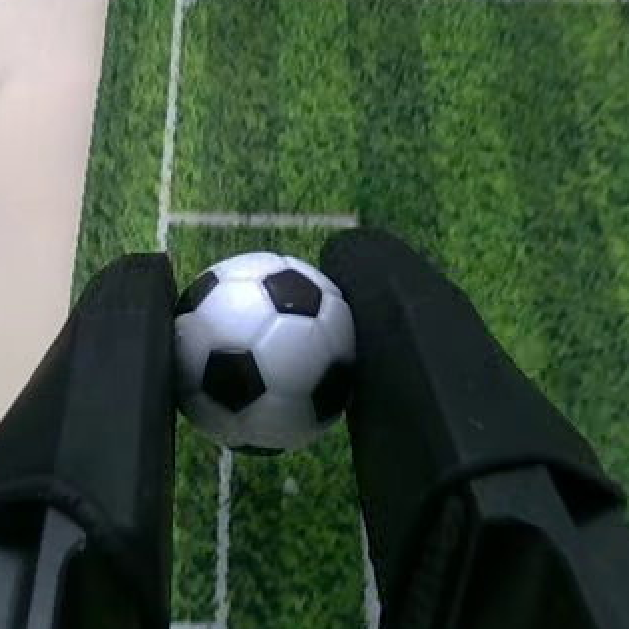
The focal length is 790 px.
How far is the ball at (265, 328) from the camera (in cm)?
8.6
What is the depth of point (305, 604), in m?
0.10
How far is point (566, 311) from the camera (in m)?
0.12
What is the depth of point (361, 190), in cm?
13.0
